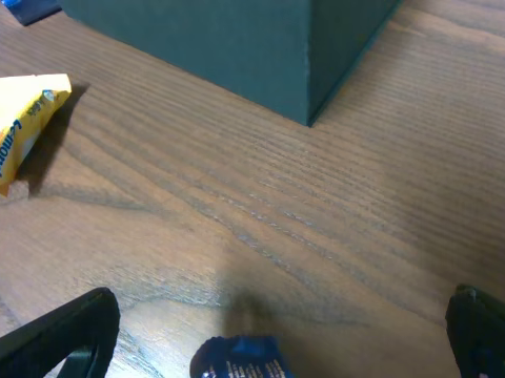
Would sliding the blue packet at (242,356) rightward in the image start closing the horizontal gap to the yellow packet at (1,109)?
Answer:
No.
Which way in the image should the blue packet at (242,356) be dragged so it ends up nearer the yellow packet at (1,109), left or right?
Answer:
Left.
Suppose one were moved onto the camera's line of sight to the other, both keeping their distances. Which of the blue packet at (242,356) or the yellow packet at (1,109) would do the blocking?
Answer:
The blue packet.
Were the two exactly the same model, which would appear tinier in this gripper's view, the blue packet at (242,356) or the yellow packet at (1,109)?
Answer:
The yellow packet.
